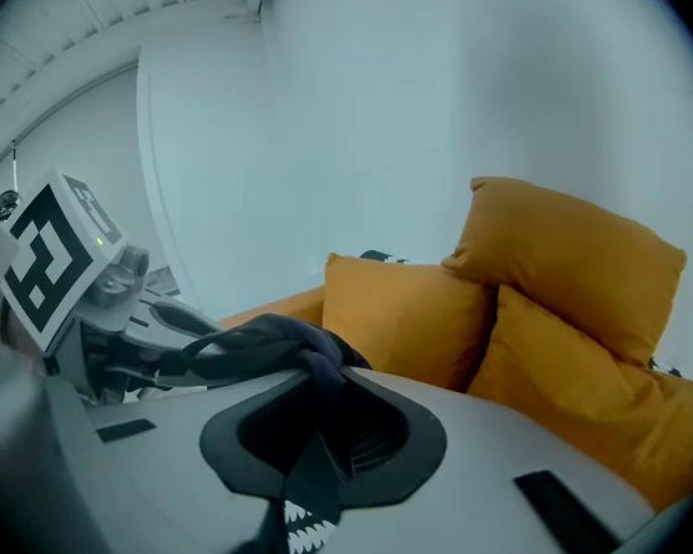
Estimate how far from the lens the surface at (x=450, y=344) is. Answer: 26.8 cm
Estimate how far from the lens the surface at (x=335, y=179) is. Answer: 72.6 cm
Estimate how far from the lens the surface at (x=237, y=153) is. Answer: 95.6 cm
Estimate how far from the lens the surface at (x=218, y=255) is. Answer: 109.2 cm
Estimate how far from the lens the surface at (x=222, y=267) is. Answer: 112.1 cm
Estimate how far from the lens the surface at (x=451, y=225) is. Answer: 38.4 cm
